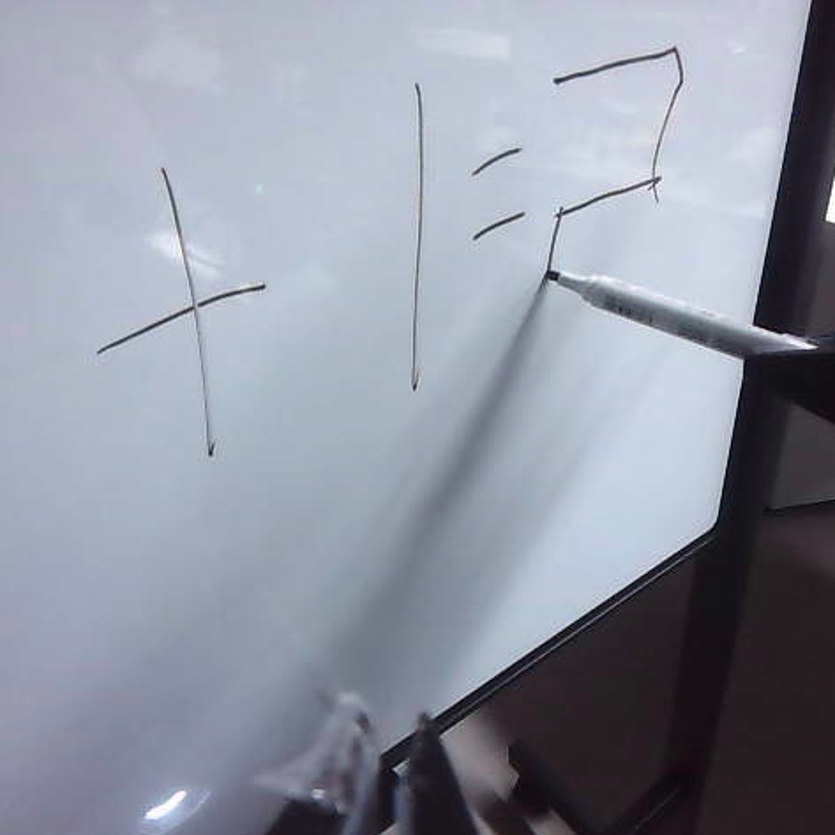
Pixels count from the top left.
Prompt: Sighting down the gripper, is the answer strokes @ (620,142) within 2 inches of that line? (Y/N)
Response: N

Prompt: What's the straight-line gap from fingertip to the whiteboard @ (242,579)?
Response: That's about 263 millimeters.

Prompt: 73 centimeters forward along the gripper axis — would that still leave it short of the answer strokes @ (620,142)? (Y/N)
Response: N

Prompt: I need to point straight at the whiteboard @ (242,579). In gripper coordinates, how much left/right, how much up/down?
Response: Move the gripper 88 millimeters to the left and 145 millimeters down.

